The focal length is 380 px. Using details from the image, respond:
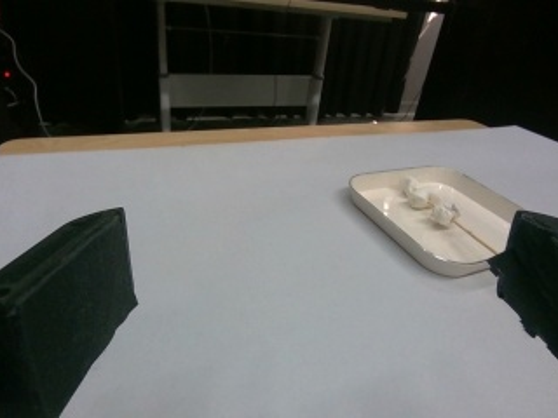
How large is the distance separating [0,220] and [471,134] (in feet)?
2.059

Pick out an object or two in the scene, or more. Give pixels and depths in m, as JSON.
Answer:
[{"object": "white square tray", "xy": [398, 229], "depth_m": 0.312}, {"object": "thin wooden skewer", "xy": [475, 235], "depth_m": 0.342}]

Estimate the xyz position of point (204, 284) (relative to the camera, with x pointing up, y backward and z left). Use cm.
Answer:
(-5.2, -26.0, 5.1)

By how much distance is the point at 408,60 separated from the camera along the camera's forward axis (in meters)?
2.504

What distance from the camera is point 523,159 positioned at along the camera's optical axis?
1.765ft

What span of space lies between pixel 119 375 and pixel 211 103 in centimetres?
170.9

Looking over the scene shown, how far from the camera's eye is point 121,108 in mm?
1636

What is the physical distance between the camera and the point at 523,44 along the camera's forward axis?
3.532 feet

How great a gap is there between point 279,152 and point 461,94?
112.3 centimetres

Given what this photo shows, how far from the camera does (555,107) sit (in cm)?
99.5

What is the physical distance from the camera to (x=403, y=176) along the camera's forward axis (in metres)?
0.416

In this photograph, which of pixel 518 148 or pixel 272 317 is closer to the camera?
pixel 272 317

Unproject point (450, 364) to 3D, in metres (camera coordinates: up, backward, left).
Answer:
(-0.093, -0.223, -0.102)

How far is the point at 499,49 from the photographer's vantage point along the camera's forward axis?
1160mm

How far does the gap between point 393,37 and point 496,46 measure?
1336 millimetres

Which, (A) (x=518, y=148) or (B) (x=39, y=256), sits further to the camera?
(A) (x=518, y=148)

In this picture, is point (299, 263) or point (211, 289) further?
point (299, 263)

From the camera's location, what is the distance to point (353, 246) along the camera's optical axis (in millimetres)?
316
